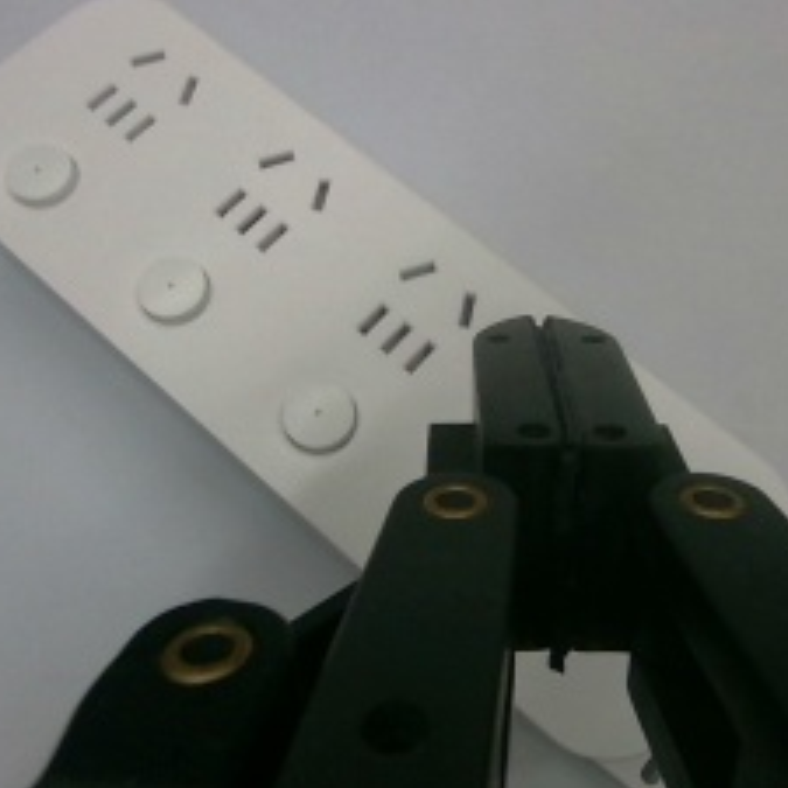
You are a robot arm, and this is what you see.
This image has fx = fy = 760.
**Does the round button seen at (320, 411) surpass 26 millimeters in width? True or false?**
false

**Say the depth of the power strip seen at (288, 288).**
160 millimeters

